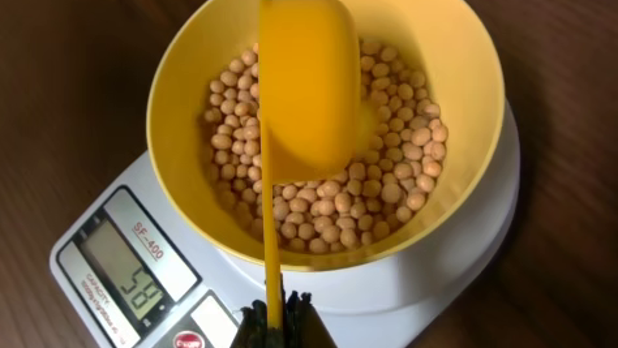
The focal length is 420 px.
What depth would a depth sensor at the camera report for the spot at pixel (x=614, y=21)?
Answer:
23.3 cm
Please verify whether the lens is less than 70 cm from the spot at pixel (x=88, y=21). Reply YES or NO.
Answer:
YES
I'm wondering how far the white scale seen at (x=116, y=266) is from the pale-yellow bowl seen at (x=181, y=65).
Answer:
10.5 cm
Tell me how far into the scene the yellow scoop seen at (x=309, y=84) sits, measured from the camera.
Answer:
12.6 cm
